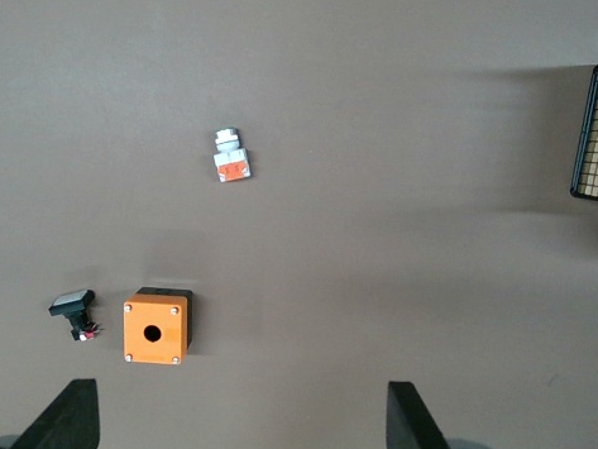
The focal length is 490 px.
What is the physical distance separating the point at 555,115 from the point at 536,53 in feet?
0.256

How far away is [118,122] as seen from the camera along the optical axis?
1.983 ft

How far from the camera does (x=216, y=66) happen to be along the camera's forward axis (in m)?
0.595

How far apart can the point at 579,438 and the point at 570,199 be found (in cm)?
32.9

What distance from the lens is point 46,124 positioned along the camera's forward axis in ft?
1.981

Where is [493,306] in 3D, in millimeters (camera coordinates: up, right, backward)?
(-107, 252, -649)

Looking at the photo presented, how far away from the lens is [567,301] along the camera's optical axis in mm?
648

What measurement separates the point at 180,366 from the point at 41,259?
0.769 feet

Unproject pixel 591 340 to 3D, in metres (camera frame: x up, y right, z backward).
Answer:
(-0.152, 0.381, -0.657)

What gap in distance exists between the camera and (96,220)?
625 mm

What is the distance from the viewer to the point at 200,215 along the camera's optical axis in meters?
0.625

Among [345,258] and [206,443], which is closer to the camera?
[345,258]

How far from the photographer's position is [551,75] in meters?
0.601

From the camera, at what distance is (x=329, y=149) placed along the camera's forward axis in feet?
2.012

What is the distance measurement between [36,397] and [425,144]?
24.77 inches

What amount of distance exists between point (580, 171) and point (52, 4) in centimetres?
68.0

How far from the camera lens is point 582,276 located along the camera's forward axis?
2.108ft

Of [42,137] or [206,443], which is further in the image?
[206,443]

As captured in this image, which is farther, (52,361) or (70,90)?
(52,361)

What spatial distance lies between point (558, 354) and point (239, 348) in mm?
421

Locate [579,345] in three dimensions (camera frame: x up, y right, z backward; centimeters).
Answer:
(-15.9, 36.7, -65.8)
